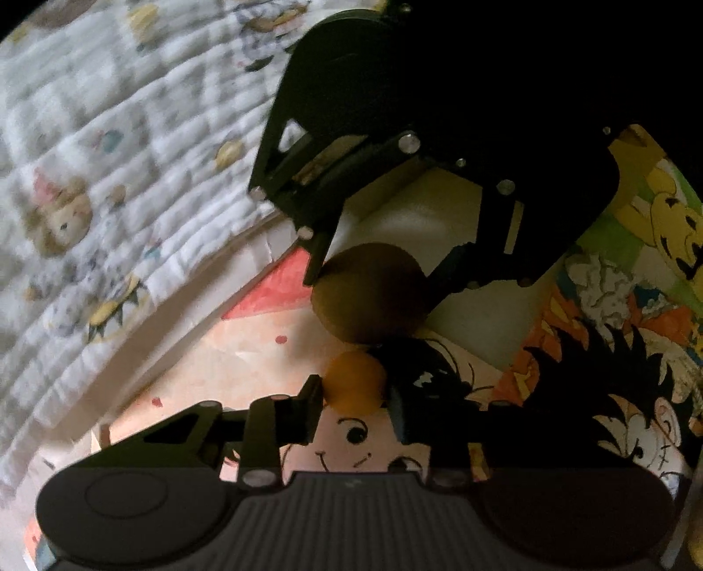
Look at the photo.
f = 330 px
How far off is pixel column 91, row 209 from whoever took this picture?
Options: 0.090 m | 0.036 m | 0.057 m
0.090 m
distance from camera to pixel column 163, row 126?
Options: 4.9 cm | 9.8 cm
9.8 cm
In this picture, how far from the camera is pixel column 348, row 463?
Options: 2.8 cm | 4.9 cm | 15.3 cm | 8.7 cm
15.3 cm
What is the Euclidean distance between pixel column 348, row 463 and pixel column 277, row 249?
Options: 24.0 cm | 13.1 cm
13.1 cm
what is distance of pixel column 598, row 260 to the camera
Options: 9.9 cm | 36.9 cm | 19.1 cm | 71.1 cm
19.1 cm
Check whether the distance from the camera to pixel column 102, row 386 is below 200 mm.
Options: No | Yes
Yes
